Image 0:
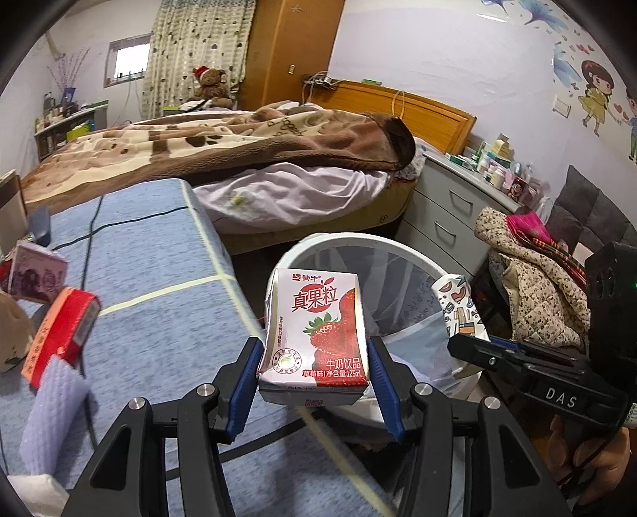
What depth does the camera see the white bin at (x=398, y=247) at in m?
~0.319 meters
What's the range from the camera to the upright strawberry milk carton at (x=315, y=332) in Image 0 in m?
~0.118 meters
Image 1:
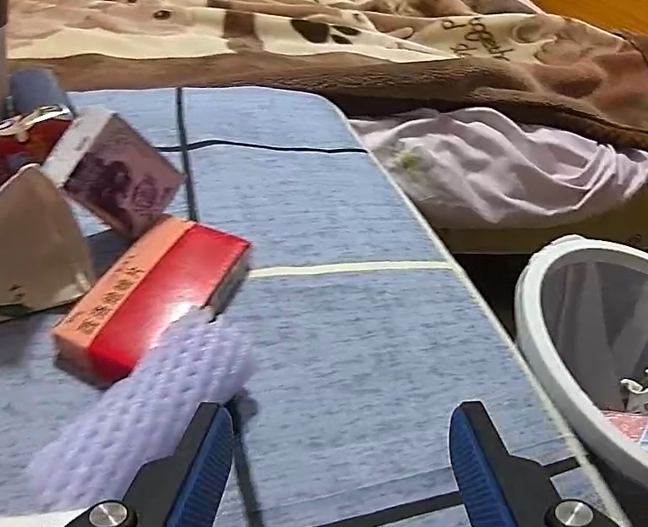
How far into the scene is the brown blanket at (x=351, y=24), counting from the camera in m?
~1.030 meters
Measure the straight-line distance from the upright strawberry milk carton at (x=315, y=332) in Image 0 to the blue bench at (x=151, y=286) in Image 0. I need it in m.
~0.180 meters
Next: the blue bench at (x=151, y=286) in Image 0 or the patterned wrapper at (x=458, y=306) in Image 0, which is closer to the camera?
The patterned wrapper
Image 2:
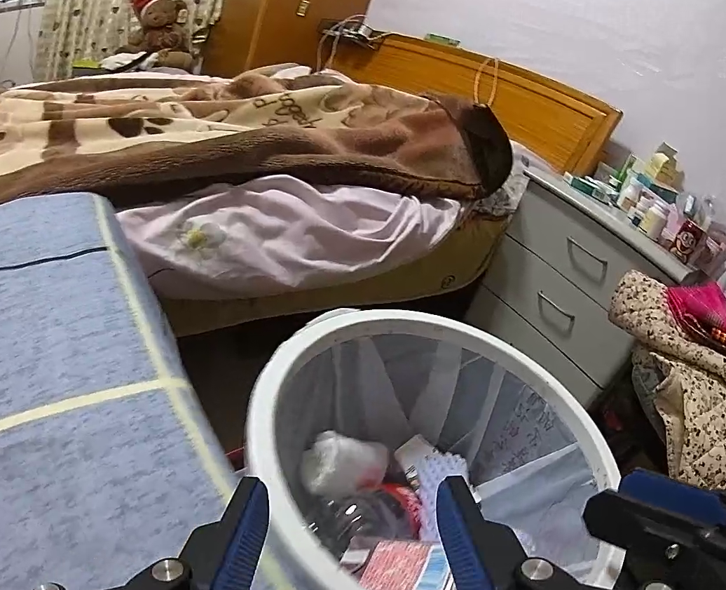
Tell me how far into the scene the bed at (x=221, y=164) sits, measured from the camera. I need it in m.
~0.575 meters
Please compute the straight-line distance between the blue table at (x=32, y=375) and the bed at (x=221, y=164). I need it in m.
~0.453 meters
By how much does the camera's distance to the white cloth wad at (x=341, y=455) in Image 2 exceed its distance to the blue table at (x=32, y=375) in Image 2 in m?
~0.084 meters
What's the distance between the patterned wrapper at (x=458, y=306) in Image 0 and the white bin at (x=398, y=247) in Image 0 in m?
~0.161 meters
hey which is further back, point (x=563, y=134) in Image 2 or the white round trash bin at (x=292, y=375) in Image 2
Point (x=563, y=134) in Image 2
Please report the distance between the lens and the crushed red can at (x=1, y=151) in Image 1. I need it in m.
~0.293 meters
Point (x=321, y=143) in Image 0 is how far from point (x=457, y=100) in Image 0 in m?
~0.915 meters
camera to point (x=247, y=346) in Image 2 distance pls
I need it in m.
~0.745 meters
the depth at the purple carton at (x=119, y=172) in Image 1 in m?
~0.267 meters
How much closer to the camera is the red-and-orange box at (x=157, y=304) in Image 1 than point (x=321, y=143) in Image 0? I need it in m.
0.497 meters
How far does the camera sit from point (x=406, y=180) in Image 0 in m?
~0.830 meters
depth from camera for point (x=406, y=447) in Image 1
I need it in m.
~0.222 meters
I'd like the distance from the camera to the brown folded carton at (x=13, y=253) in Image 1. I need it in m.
~0.231 meters
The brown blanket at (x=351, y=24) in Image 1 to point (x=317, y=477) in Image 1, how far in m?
~1.021 meters
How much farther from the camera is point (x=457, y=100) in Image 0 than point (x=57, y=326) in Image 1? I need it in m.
0.669 meters
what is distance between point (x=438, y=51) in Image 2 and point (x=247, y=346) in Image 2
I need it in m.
~1.382 meters
